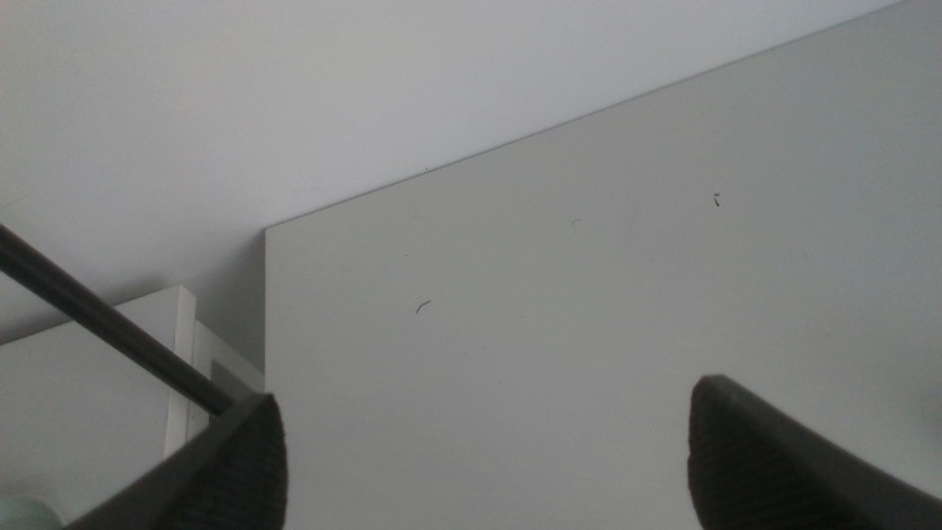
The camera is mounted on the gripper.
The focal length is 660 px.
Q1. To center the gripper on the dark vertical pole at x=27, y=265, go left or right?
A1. Left

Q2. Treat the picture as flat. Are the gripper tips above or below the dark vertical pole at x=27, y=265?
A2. Below

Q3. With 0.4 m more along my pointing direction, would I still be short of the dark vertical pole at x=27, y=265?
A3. No

